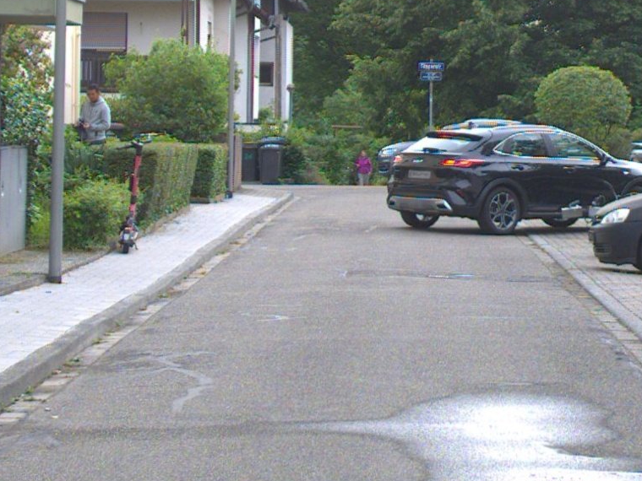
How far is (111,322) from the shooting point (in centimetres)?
2070

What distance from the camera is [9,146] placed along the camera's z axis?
27.6 metres

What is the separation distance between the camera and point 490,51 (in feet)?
227

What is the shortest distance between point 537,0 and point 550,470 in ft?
189

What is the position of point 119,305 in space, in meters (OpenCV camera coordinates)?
(-1.56, 0.50, 22.53)

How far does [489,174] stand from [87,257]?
13.8 m

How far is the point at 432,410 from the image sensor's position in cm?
1508

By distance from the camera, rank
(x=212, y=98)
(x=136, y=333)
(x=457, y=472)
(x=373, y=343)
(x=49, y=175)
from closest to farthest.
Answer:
(x=457, y=472) → (x=373, y=343) → (x=136, y=333) → (x=49, y=175) → (x=212, y=98)

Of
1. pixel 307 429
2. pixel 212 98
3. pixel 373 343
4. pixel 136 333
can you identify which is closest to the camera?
pixel 307 429

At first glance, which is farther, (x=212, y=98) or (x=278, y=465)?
(x=212, y=98)

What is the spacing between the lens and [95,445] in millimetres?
13738

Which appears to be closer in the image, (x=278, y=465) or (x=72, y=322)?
(x=278, y=465)

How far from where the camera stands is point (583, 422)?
14893mm

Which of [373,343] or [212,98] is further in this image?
[212,98]

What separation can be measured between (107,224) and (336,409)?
1566cm

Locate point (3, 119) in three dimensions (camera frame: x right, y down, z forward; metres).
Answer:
(-3.02, -1.15, 27.66)

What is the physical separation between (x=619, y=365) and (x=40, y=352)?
11.8ft

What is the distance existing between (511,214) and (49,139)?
34.3 ft

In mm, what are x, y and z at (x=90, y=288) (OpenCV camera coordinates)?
(-1954, 403, 24699)

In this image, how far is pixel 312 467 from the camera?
12.8 metres

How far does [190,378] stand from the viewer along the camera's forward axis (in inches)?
679

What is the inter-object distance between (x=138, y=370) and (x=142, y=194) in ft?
45.1

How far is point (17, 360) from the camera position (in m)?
17.3
